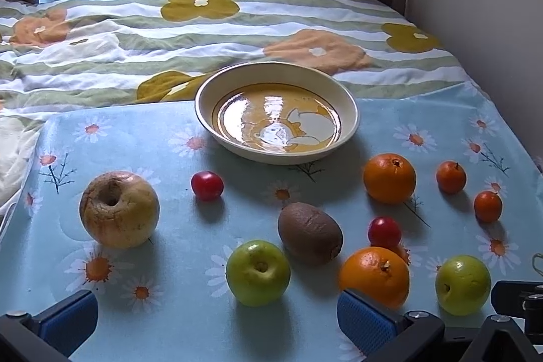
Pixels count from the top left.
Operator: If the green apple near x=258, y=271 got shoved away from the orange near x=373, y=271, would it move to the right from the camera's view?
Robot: no
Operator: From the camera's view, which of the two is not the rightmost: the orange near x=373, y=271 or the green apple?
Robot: the green apple
